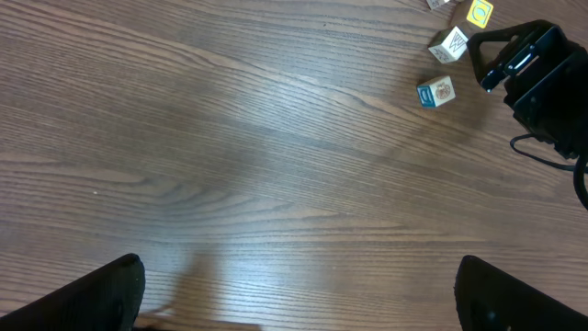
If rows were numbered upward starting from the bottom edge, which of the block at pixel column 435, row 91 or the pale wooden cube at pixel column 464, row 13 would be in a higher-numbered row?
the pale wooden cube
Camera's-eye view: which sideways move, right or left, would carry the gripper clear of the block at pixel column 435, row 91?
left
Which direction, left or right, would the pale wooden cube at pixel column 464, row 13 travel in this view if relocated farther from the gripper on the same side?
right
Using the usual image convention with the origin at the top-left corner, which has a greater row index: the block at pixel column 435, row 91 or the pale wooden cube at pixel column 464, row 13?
the block
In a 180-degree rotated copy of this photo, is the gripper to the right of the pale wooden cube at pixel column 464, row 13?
yes
